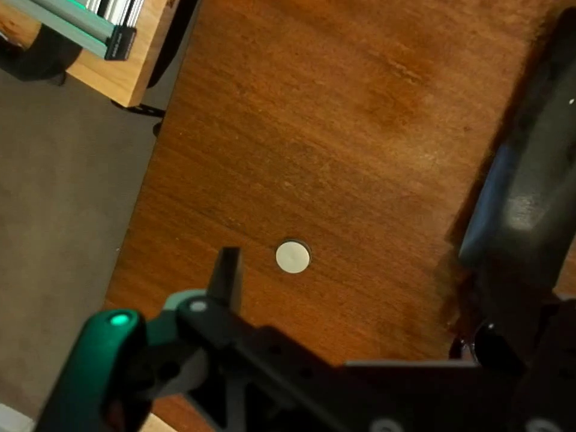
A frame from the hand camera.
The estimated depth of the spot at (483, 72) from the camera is 44.6 cm.
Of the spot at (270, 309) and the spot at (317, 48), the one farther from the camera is the spot at (270, 309).
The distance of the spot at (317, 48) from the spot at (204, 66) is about 13.0 cm.
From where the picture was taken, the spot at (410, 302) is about 53.3 cm away.
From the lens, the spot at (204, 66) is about 50.1 cm away.
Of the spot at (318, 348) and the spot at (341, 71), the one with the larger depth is the spot at (318, 348).
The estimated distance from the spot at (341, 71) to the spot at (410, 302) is 27.9 cm.
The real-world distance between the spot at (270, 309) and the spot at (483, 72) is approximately 36.7 cm.
